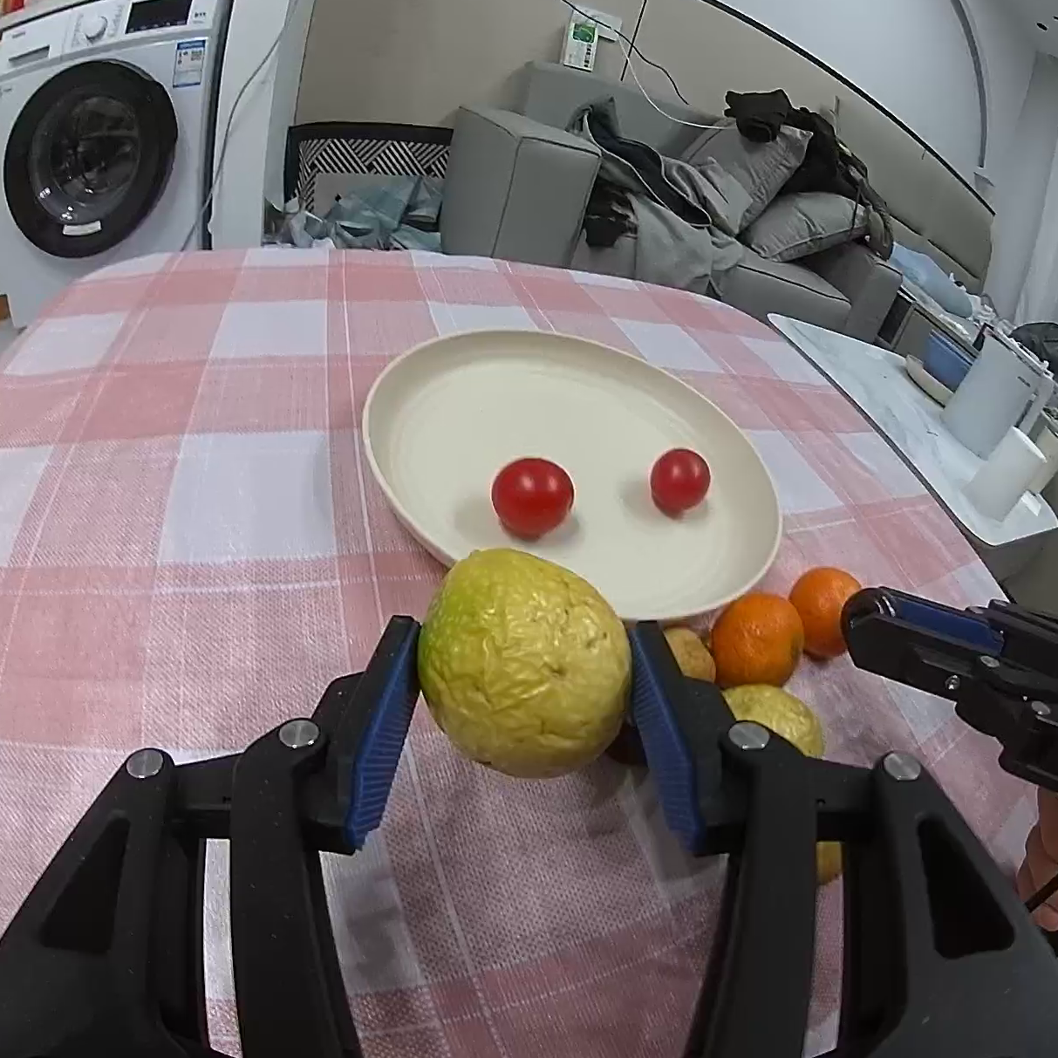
Prompt: If the kettle slid steadily leftward across the picture while the larger yellow fruit at (521, 647) stayed put, would their side-to-side gap shrink at first?
Response: yes

Prompt: If the kettle were slid straight toward the larger yellow fruit at (521, 647), would it move left or right across the image?
Response: left

Prompt: Is the claim 'the larger yellow fruit at (521, 647) is nearer the camera than the kettle' true?
Response: yes

Prompt: To make 'the kettle is ___ the camera than the larger yellow fruit at (521, 647)' false, which would you put in the blank, farther from or closer to?
Response: closer to

